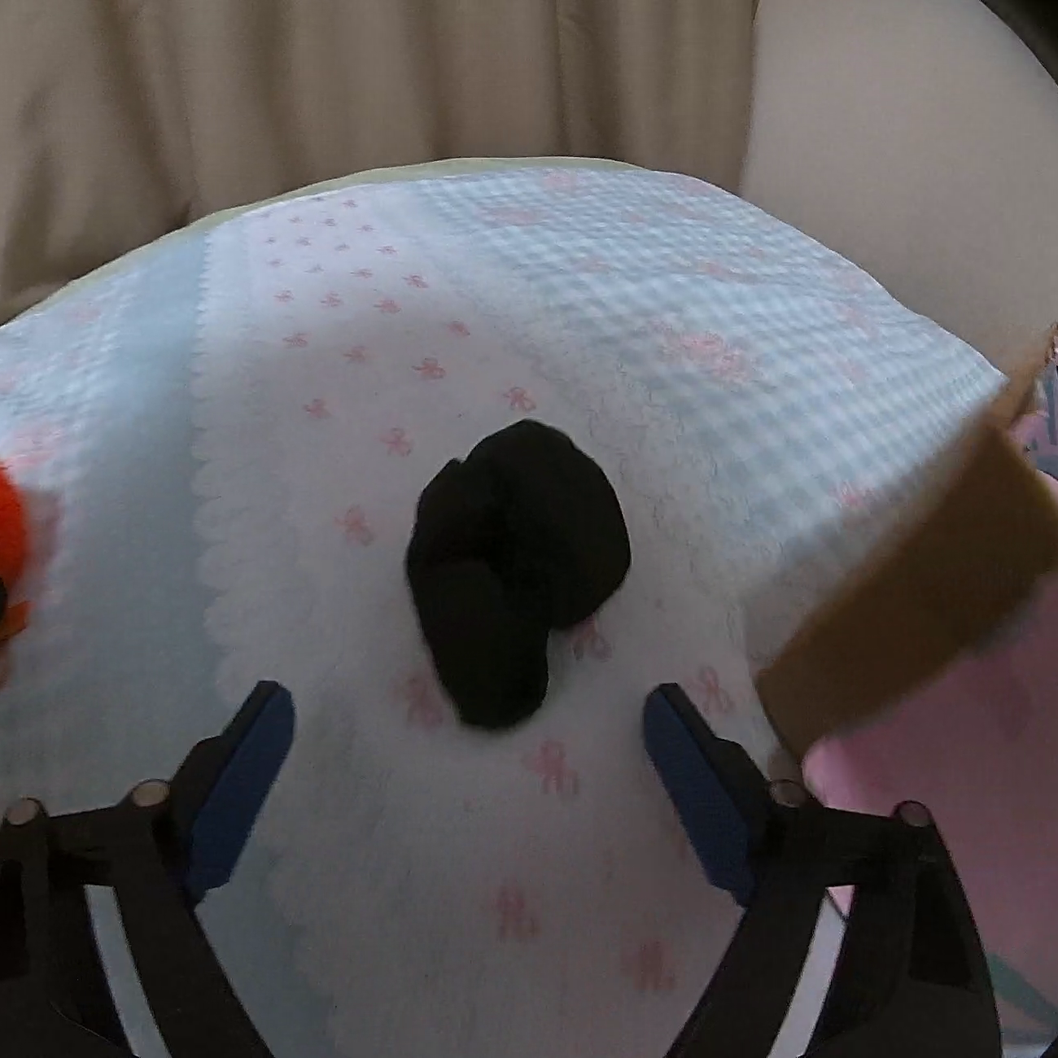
Can you tell whether the black rolled sock at x=512, y=562 is broader than 30 millimeters? Return a boolean.
=> True
I'd like the distance from the camera to the black rolled sock at x=512, y=562. Use mm. No need to be exact. Just the number.
=> 113
